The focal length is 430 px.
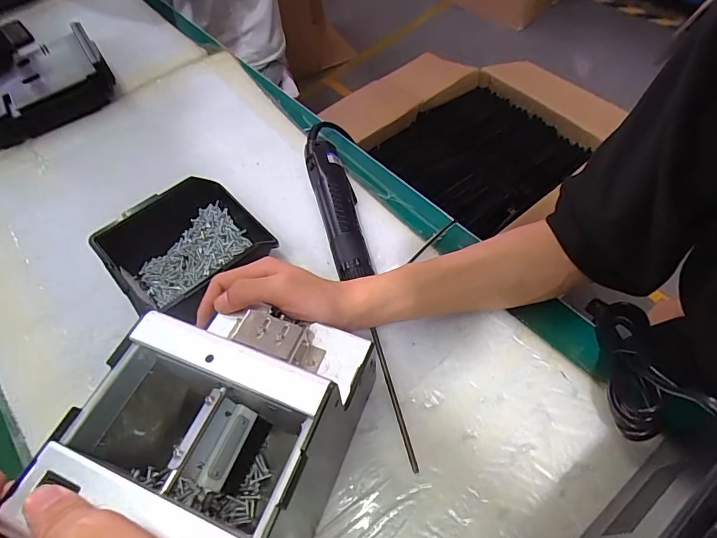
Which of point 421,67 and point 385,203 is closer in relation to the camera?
point 385,203

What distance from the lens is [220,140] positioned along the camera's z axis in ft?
1.789

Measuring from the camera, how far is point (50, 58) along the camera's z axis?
1.973 feet

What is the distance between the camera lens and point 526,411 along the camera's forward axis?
0.353 meters

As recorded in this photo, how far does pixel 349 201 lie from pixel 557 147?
29.47 inches

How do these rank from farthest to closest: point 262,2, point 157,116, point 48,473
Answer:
point 262,2 > point 157,116 > point 48,473

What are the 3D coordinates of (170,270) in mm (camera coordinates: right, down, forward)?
(-193, 2, 444)

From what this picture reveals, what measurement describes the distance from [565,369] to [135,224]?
1.377ft

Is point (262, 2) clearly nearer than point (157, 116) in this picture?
No

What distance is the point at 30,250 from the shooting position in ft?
1.592

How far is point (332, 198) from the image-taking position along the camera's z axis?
0.440m

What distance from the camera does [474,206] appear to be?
92.8 cm

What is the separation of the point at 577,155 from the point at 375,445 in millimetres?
870

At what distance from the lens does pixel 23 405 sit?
0.379 m

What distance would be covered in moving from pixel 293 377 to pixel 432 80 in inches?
48.95

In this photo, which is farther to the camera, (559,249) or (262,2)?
(262,2)

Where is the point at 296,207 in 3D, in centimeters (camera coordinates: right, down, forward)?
(-7.1, -7.0, 49.4)

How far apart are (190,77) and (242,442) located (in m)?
0.554

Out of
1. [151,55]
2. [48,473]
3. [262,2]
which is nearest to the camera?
[48,473]

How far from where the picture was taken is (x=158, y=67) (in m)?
0.631

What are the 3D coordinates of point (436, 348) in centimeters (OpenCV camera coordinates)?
(7.0, 7.1, 38.7)

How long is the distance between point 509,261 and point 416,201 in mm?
160

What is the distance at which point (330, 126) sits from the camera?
21.23 inches
